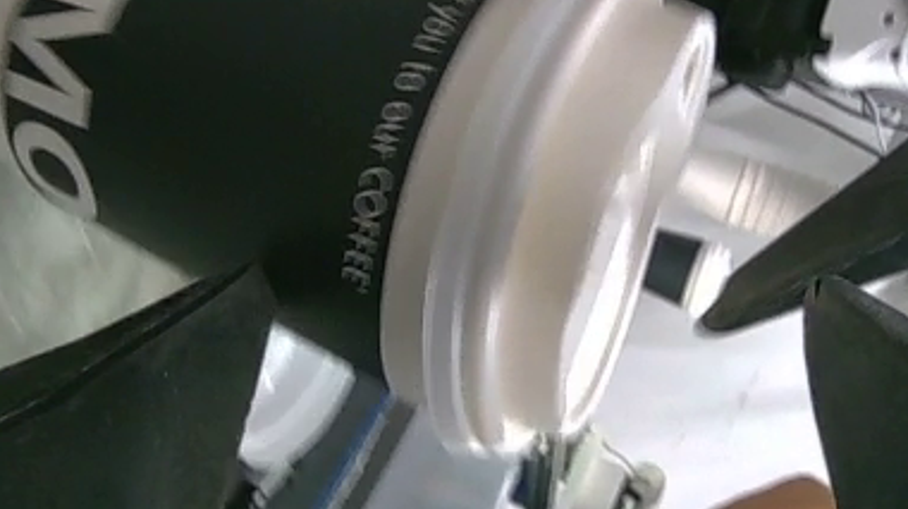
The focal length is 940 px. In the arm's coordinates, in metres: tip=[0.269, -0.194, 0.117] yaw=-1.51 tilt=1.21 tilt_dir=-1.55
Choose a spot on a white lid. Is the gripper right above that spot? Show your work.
White lid: at (562, 120)
Spot straight below the gripper: (530, 291)
Error right in the image: about 0.008 m
Error up in the image: about 0.033 m
Image right, in the arm's axes = (cos(yaw), sin(yaw)) = (cos(-1.51), sin(-1.51)) = (0.061, -0.998)
Image up, in the arm's axes = (-sin(yaw), cos(yaw)) = (0.998, 0.061)
Move = error right * image right + error up * image up = 0.008 * (0.061, -0.998) + 0.033 * (0.998, 0.061) = (0.033, -0.006) m
Goal = tip + move = (0.269, -0.194) + (0.033, -0.006) = (0.302, -0.200) m
Length of the move = sqrt(0.033^2 + (-0.006)^2) = 0.034 m
Lined up (within 0.02 m)? 0.034 >= 0.02, so no
